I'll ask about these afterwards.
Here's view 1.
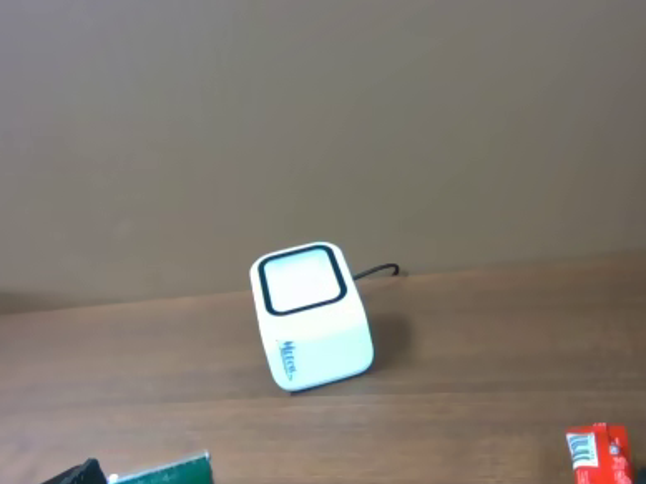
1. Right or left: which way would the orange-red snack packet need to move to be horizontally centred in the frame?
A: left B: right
A
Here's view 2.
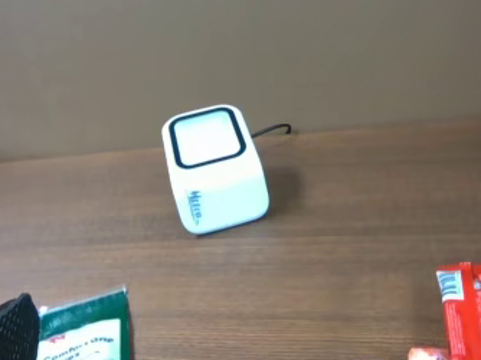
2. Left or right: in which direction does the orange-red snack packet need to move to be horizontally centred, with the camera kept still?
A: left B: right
A
